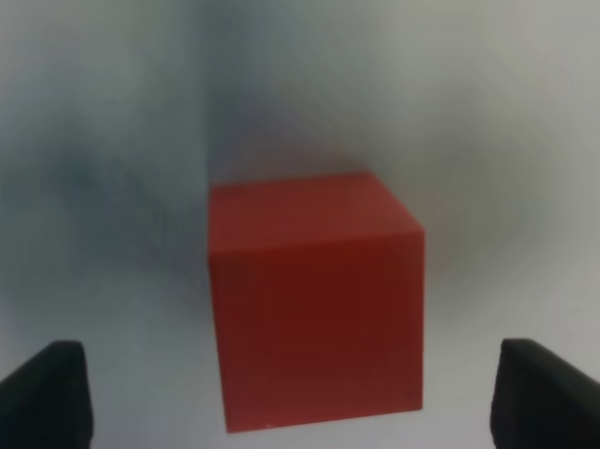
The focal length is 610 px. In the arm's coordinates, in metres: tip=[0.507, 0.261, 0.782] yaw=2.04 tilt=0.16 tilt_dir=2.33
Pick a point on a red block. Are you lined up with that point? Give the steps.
Red block: pixel (317, 298)
Where the gripper would land: (299, 359)
Offset right in the image ≈ 0.003 m
Offset up in the image ≈ 0.015 m
Image right, in the arm's axes = (cos(yaw), sin(yaw)) = (cos(2.04), sin(2.04)) = (-0.452, 0.892)
Image up, in the arm's axes = (-sin(yaw), cos(yaw)) = (-0.892, -0.452)
Move = offset right × image right + offset up × image up = 0.003 × (-0.452, 0.892) + 0.015 × (-0.892, -0.452) = (-0.015, -0.004) m
Goal = tip + move = (0.507, 0.261) + (-0.015, -0.004) = (0.492, 0.257) m
Distance to move = √((-0.015)² + (-0.004)²) = 0.016 m
Lined up (within 0.02 m)? 0.016 < 0.02, so yes
